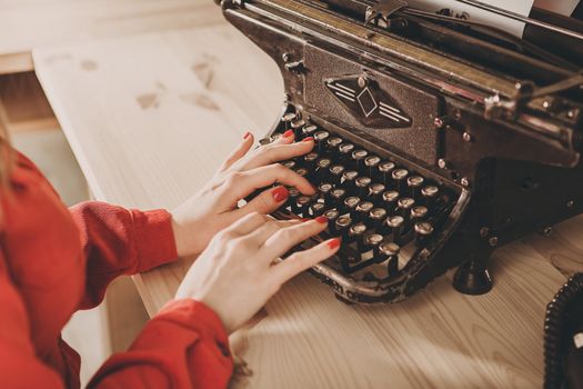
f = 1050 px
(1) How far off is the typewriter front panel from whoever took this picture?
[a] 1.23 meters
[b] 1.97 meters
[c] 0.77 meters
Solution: [a]
